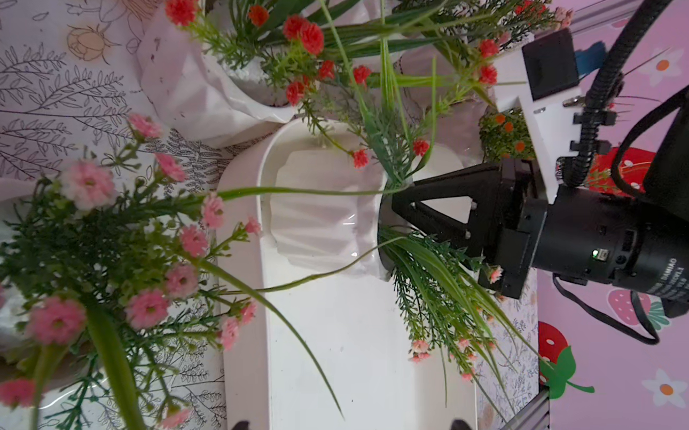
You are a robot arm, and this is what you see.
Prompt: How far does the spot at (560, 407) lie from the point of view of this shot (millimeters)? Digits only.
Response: 721

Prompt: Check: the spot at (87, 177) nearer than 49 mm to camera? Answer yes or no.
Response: No

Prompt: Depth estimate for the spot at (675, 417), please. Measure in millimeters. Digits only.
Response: 597

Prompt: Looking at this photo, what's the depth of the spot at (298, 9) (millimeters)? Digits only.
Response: 161

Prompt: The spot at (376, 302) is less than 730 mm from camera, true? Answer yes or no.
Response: Yes

